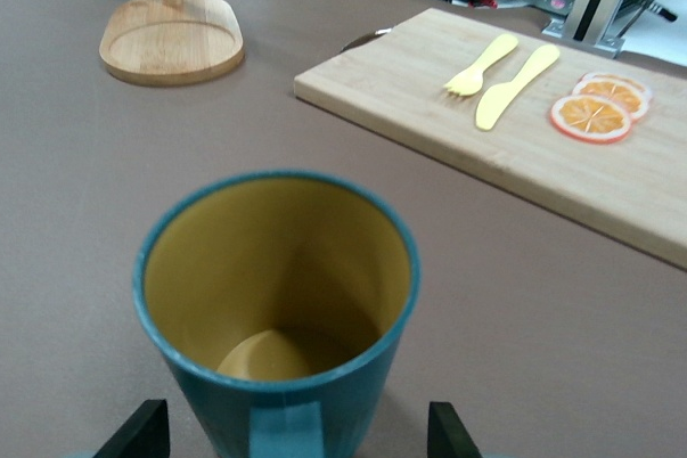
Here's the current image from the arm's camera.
In the photo, does the board seen at [630, 188] appear to the left of the hand? True or false?
False.
Distance and direction, both horizontal and vertical, from the gripper's aim to the cup seen at [281, 267], in centimetres? Reply in plain English.
Needs 0.9 centimeters left and 5.7 centimeters up to point at the cup seen at [281, 267].
What's the vertical misalignment between the gripper heading and the board seen at [630, 188], seen in the wrist cam, in centimetres? Answer in a sentence.
It's 9.8 centimeters up.
How far forward along the gripper's axis does the board seen at [630, 188] sit relative to the gripper's fingertips, in centimetres? Tell me briefly.
Still 13.3 centimeters.
